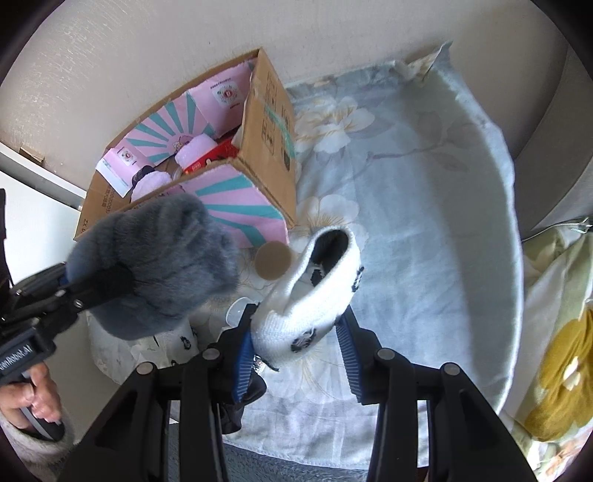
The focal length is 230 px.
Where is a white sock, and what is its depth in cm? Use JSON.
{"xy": [287, 327], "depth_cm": 9.0}
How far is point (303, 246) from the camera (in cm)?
19.7
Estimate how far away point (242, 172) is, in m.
0.12
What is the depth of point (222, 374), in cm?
6.6
